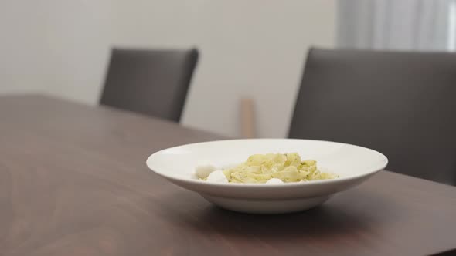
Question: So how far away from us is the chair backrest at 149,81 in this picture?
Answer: Approximately 410.4 centimetres.

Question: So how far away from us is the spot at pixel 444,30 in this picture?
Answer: Approximately 508.5 centimetres.

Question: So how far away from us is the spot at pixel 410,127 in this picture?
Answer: Approximately 291.7 centimetres.

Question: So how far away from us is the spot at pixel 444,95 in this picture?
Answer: Approximately 285.9 centimetres.

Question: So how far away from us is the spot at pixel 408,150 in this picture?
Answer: Approximately 290.4 centimetres.

